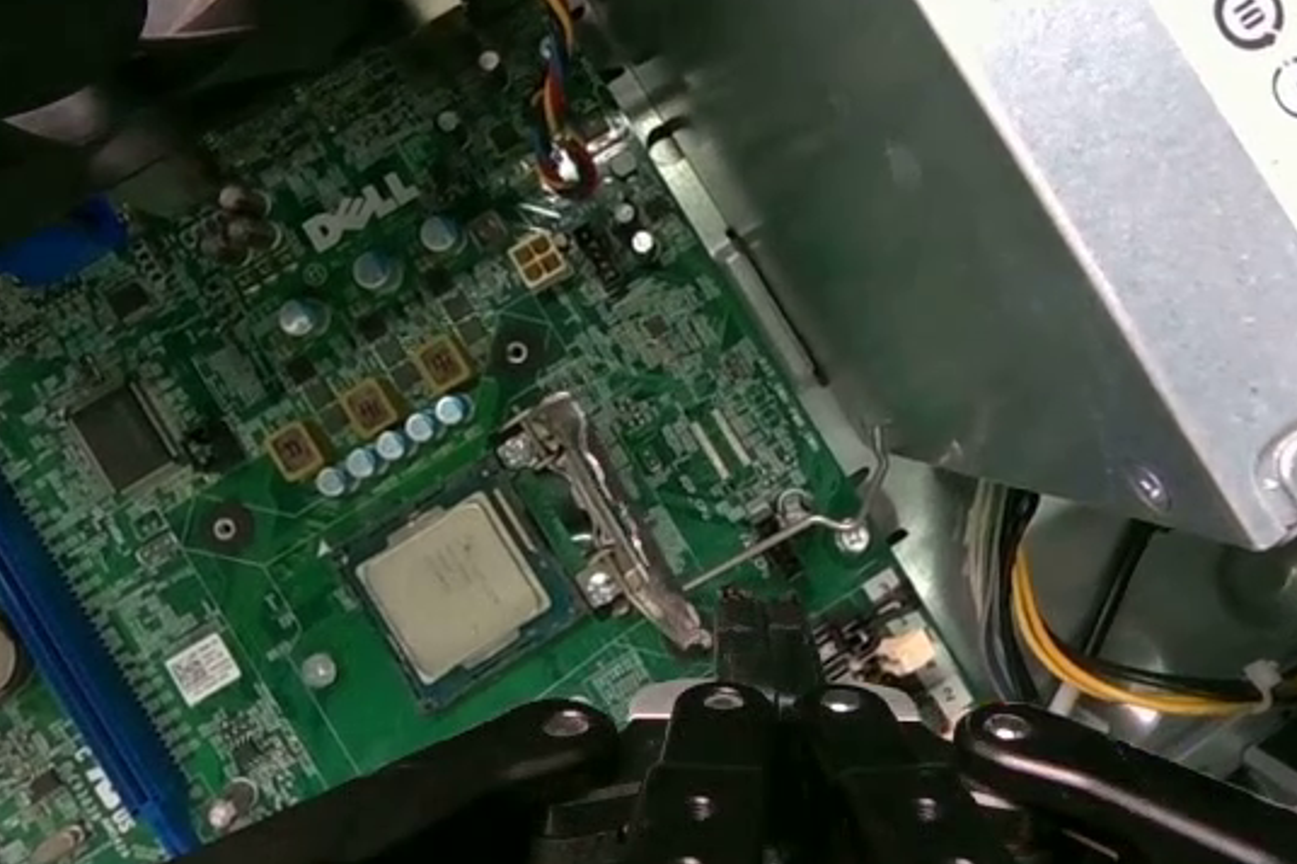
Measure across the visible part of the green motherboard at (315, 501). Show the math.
Real span ≈ 15.9 cm
Edges: (100, 631), (711, 262)
Apparent span = sqrt((711 - 100)^2 + (631 - 262)^2) = 714 px
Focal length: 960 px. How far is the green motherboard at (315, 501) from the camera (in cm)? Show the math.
Depth = focal length * real span / apparent span = 960 * 15.9 / 714 = 21.4 cm
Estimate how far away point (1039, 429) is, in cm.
11.7
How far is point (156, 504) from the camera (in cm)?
21.2
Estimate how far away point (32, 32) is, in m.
0.122
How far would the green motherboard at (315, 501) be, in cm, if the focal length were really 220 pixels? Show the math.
Depth = focal length * real span / apparent span = 220 * 15.9 / 714 = 4.9 cm
